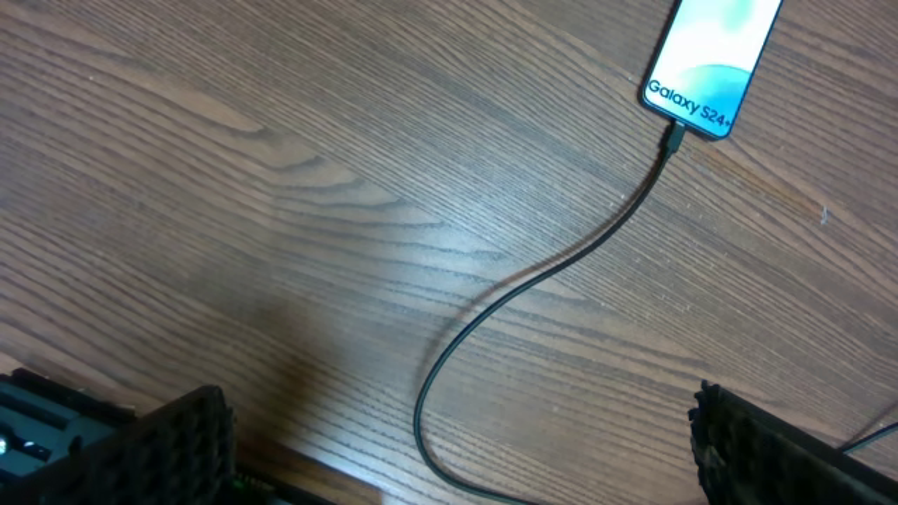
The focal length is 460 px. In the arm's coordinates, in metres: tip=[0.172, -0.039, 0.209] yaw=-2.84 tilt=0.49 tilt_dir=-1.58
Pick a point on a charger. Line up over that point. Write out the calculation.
Charger: pixel (675, 138)
Where the gripper would land: (395, 304)
Offset right in the image ~ 0.202 m
Offset up in the image ~ 0.121 m
Image right, in the arm's axes = (cos(yaw), sin(yaw)) = (cos(-2.84), sin(-2.84)) = (-0.955, -0.297)
Image up, in the arm's axes = (-sin(yaw), cos(yaw)) = (0.297, -0.955)
Move = offset right * image right + offset up * image up = 0.202 * (-0.955, -0.297) + 0.121 * (0.297, -0.955) = (-0.157, -0.176) m
New position = tip + move = (0.172, -0.039) + (-0.157, -0.176) = (0.015, -0.215) m
Distance to move = sqrt((-0.157)**2 + (-0.176)**2) = 0.236 m
Lined up before moving (within 0.02 m)? 0.236 >= 0.02, so no
